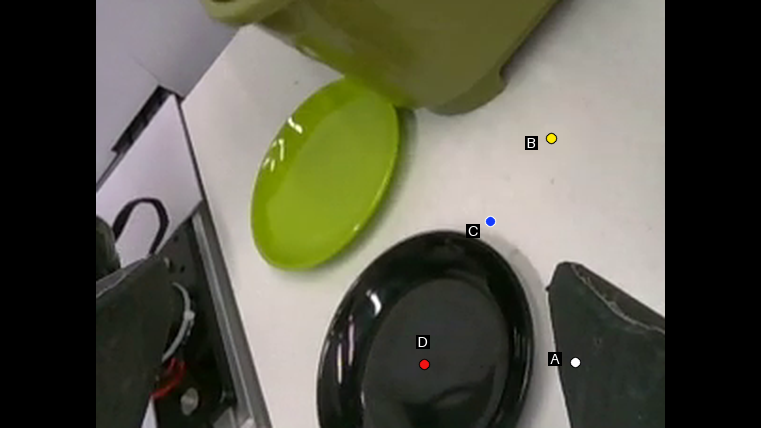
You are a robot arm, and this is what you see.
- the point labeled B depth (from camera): 419 millimetres
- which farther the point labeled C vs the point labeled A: The point labeled C
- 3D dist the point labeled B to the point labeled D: 146 millimetres
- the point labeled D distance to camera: 414 millimetres
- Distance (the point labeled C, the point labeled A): 298 millimetres
